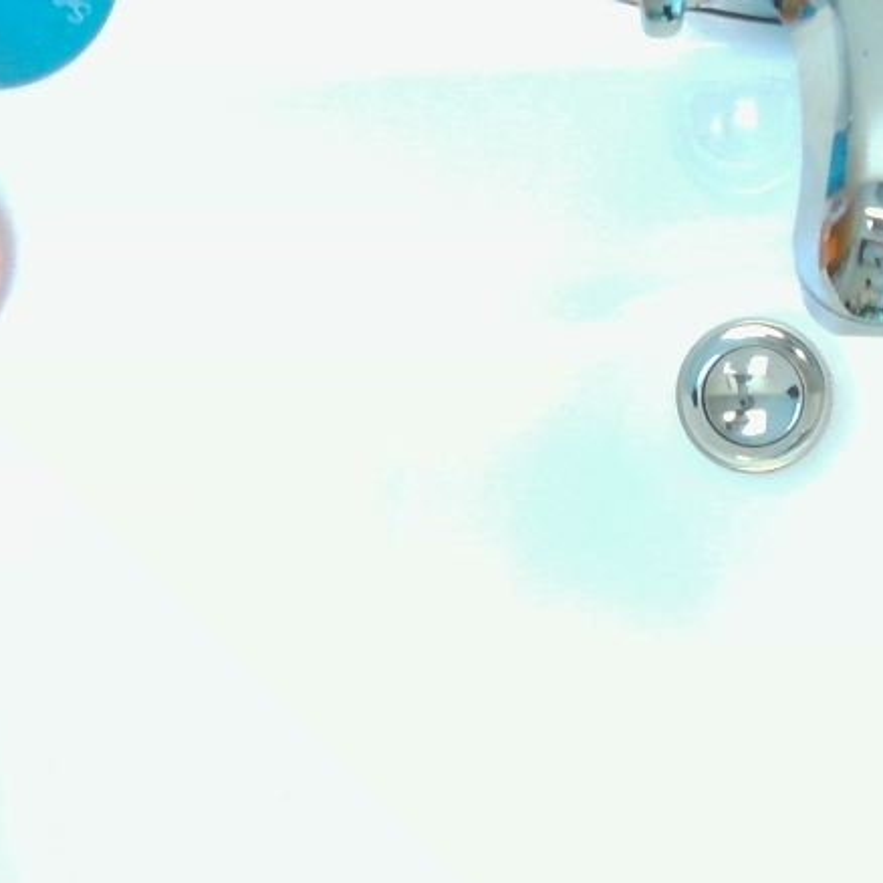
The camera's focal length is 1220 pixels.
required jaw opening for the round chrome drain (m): 0.06
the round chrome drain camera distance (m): 0.50
